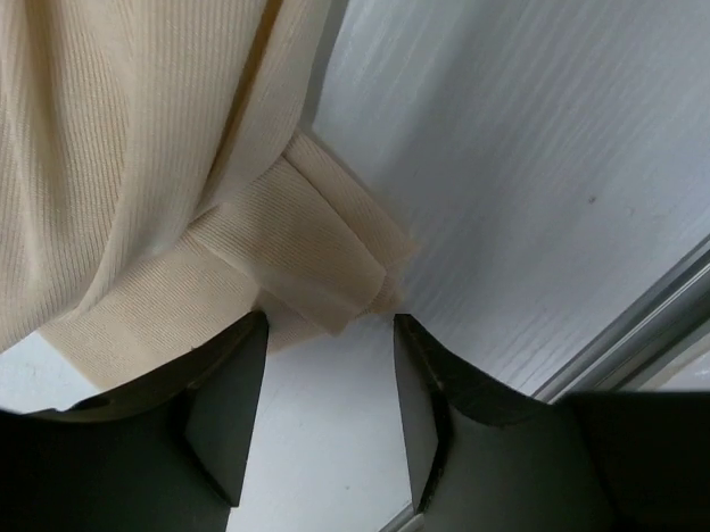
Query: What's the distance from my viewpoint to the point at (649, 352)? (in mm)
Result: 166
Query: In this picture, how far from the camera is the point at (312, 254)? (in mm)
Result: 129
Query: Looking at this photo, is the point at (295, 207) or the point at (114, 73) farther from where the picture was taken?
Result: point at (295, 207)
Query: the camera and the point at (516, 100) more than 200 mm apart? Reply YES or NO.
Result: NO
